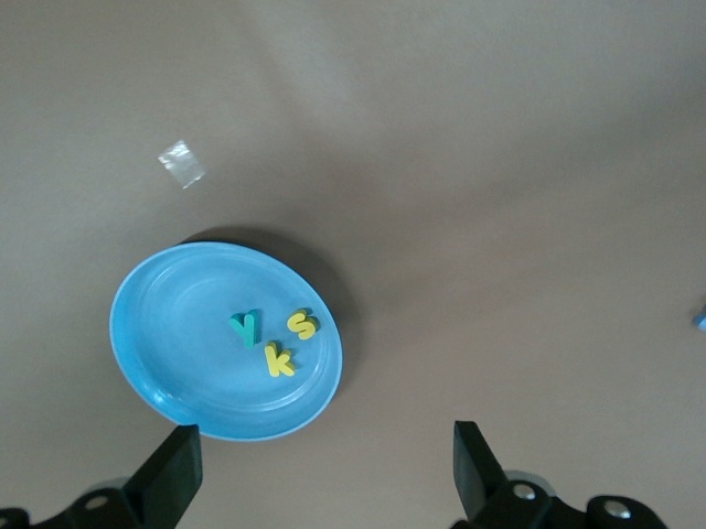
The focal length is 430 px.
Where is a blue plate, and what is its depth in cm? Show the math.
Location: (182, 357)
Opposite edges: (116, 294), (336, 386)
Apparent size = √((336 - 116)² + (386 - 294)²) = 238 px
Real size ≈ 19.5 cm
Distance = focal length × real size / apparent size = 430 × 19.5 / 238 = 35.2 cm
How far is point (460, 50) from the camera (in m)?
0.28
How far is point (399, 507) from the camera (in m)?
0.46
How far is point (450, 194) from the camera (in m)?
0.32
